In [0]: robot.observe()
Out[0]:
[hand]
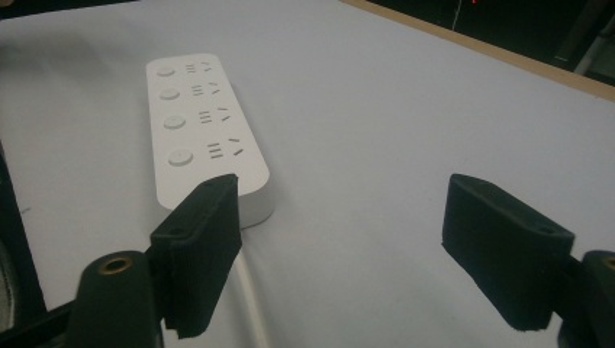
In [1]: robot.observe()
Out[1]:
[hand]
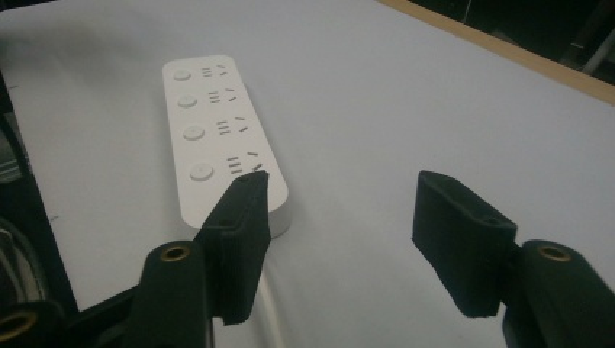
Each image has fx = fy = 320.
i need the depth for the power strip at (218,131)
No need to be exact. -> The power strip at (218,131) sits about 24 centimetres away.
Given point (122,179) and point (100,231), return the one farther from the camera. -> Point (122,179) is deeper.
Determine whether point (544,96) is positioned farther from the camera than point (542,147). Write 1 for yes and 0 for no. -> 1
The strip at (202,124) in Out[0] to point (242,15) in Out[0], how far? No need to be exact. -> Around 35 centimetres, point to point.
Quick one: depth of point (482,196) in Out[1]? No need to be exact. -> It's about 25 centimetres away.
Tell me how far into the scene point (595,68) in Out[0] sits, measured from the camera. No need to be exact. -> Estimated at 121 centimetres.
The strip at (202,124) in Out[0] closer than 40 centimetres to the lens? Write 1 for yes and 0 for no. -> 1
